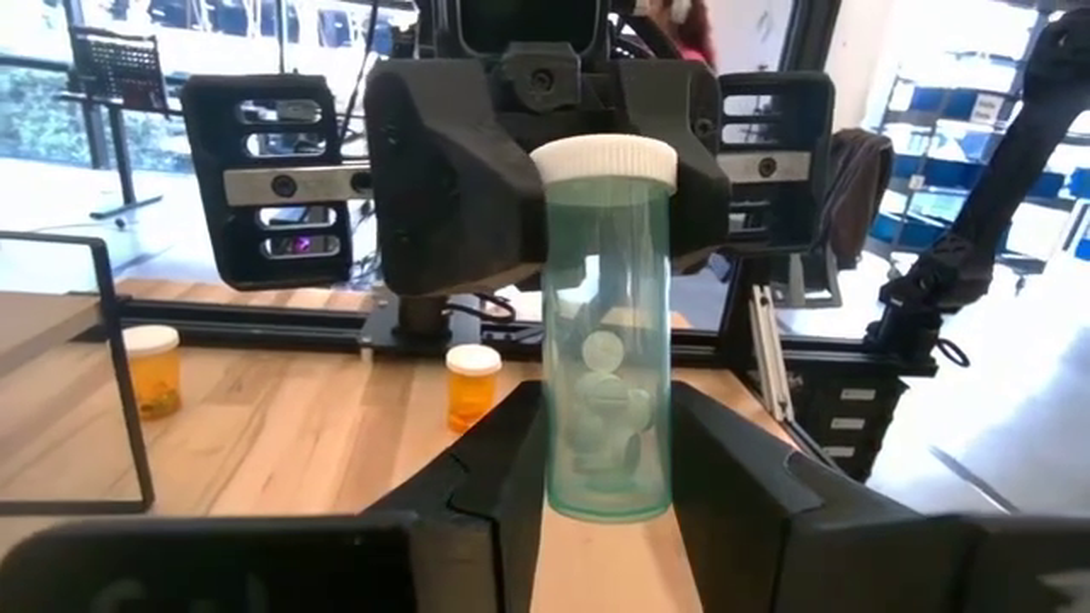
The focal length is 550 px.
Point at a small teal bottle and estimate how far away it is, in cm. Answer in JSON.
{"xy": [607, 171], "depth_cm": 9.3}
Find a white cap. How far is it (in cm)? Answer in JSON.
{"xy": [474, 360], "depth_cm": 47.0}
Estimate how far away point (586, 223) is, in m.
0.095
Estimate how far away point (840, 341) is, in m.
0.720
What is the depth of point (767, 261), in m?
0.610
